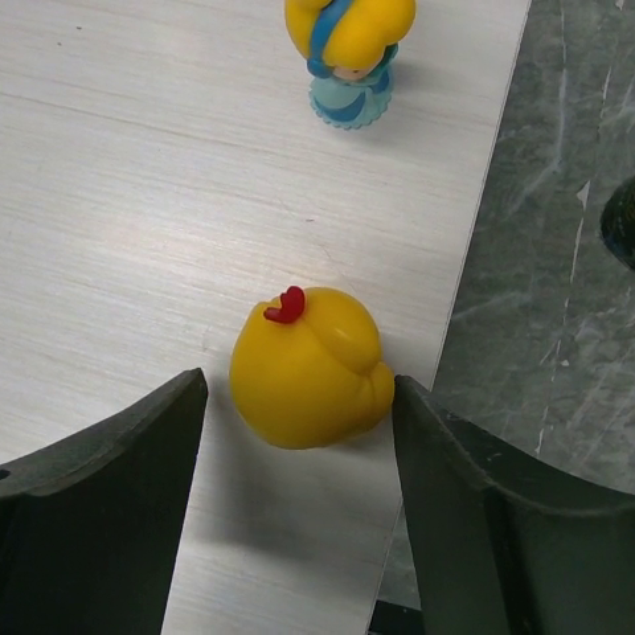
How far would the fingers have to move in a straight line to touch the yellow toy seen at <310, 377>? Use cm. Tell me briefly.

The yellow toy seen at <310, 377> is 2.4 cm away.

